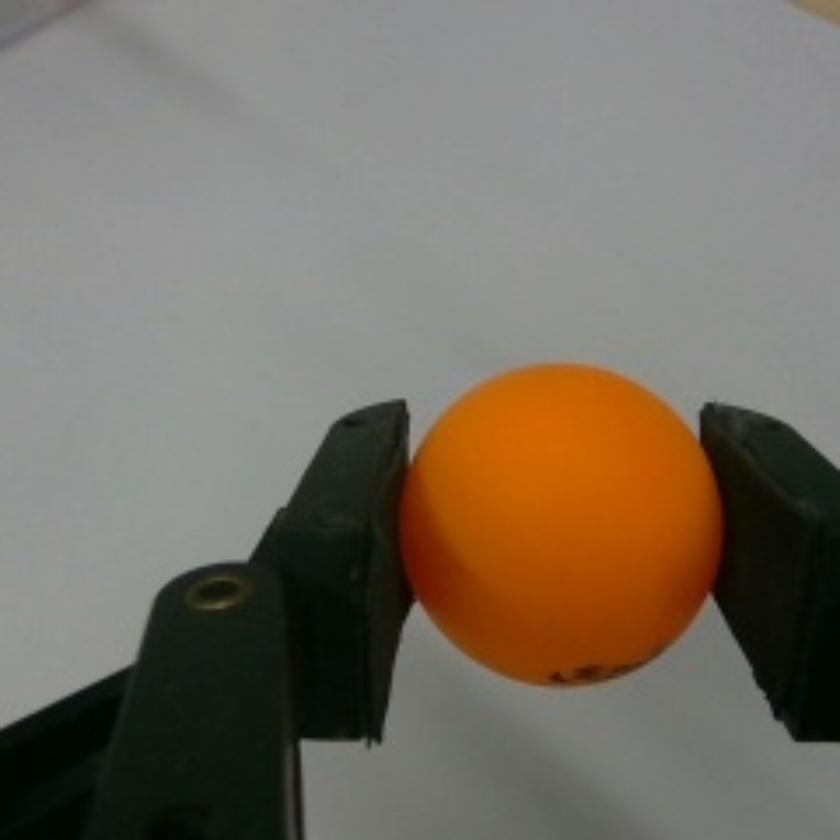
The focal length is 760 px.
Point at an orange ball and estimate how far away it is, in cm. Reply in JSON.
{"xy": [561, 498], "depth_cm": 7.8}
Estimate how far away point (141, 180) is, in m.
0.233
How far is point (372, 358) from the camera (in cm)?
20.3
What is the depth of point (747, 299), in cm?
21.4
